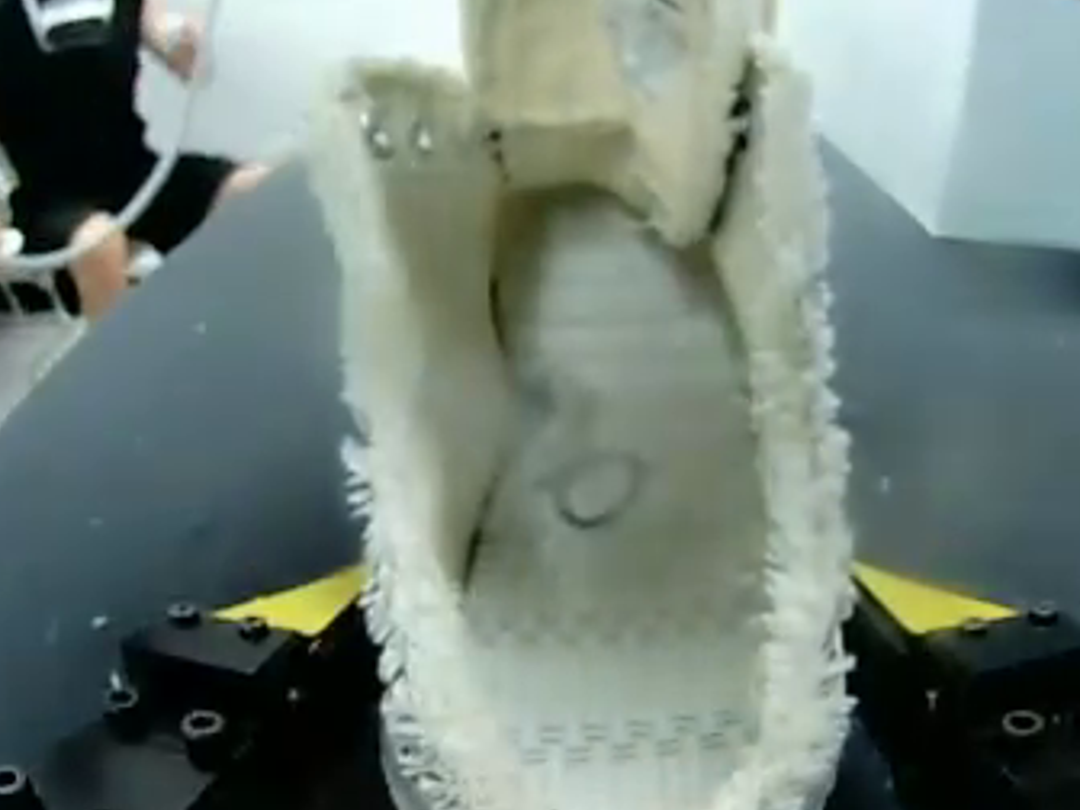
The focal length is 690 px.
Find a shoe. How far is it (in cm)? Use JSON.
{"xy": [599, 458], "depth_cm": 15.0}
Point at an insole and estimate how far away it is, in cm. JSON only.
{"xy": [621, 557], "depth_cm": 13.0}
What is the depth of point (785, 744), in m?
0.070
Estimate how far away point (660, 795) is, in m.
0.087
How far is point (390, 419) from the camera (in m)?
0.098
